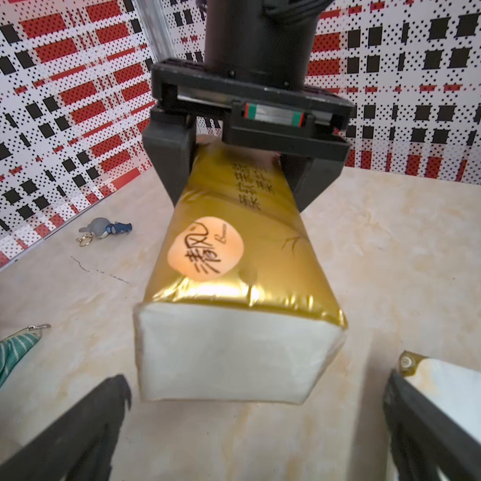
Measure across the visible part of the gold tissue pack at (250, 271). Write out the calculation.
True size ≈ 6.7 cm
Endpoints: (153, 269), (323, 273)
Size in pixels = sqrt((323 - 153)^2 + (273 - 269)^2) = 170 px
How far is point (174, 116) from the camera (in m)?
0.149
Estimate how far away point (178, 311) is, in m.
0.091
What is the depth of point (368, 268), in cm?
30.5
